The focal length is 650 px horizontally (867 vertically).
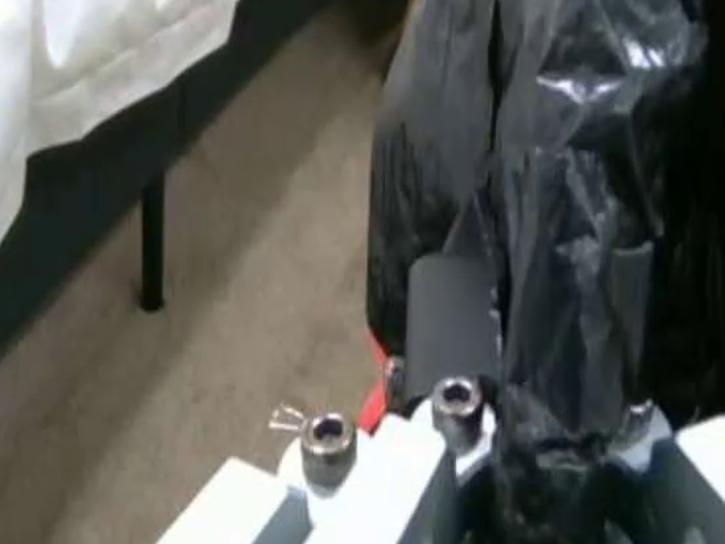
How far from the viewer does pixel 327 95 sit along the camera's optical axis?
117.6 centimetres

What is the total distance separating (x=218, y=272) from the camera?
0.869m

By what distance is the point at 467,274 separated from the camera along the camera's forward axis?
107mm

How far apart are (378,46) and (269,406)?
749 millimetres

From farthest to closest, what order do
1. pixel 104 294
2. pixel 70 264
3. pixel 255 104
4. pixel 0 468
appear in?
pixel 255 104, pixel 104 294, pixel 0 468, pixel 70 264

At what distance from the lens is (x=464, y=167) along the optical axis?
11.8 cm

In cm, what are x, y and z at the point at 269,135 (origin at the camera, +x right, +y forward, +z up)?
(-15.0, 106.7, 16.9)

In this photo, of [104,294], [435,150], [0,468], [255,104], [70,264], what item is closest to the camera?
[435,150]

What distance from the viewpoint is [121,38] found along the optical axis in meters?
0.425

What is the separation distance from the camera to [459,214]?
11.8 centimetres

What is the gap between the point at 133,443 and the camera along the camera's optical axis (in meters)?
0.704

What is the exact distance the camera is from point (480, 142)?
0.375 feet

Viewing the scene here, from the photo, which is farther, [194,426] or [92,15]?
[194,426]

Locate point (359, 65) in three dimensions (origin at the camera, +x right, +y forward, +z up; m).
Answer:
(-0.006, 1.268, 0.308)

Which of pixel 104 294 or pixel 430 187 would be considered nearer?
pixel 430 187

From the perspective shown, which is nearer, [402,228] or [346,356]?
[402,228]

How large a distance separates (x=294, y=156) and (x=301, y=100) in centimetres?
12.9

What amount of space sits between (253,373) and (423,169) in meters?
0.685

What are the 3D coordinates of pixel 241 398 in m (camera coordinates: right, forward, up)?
(-0.137, 0.765, -0.108)

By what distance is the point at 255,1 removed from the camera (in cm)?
73.0

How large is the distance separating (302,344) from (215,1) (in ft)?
1.270

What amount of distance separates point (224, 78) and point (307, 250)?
251 mm

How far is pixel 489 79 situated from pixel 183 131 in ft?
2.014
